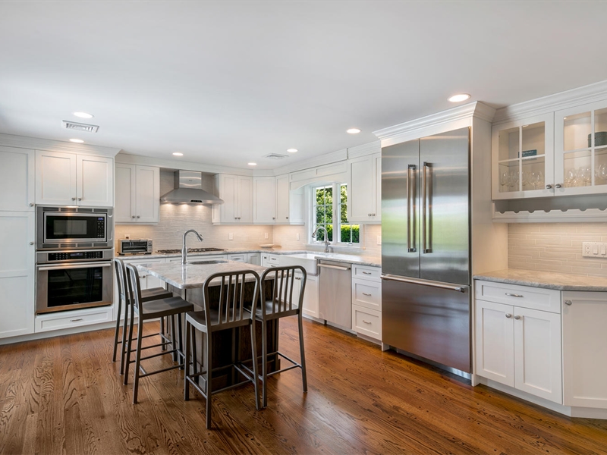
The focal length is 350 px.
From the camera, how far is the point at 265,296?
3195 millimetres

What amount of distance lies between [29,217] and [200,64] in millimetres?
3237

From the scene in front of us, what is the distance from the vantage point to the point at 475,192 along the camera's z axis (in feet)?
9.48

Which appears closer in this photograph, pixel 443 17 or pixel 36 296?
pixel 443 17

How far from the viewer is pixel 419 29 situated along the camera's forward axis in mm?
1789

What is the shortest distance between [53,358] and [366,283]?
331cm

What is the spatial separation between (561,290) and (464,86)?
159cm

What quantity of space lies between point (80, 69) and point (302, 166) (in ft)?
11.6

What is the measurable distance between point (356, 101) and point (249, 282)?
1781mm

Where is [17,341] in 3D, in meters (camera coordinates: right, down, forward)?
(-3.28, 1.31, 4.05)

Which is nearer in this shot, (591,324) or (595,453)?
(595,453)

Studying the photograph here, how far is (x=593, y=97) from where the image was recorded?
2491mm

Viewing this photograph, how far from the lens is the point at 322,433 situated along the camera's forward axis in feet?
7.29

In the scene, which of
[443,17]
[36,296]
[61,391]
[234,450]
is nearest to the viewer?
[443,17]

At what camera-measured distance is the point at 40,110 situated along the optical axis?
10.1ft

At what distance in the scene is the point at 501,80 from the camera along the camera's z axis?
2391mm

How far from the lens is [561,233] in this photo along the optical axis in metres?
2.90

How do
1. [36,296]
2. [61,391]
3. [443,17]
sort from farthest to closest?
[36,296], [61,391], [443,17]

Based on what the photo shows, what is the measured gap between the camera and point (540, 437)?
7.04ft

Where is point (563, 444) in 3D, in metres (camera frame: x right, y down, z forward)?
(1.59, 1.32, 2.08)

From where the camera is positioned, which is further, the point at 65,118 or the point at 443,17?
the point at 65,118

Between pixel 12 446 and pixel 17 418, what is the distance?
37 centimetres

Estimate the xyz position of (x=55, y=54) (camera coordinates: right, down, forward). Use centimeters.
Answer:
(-147, -102, 208)
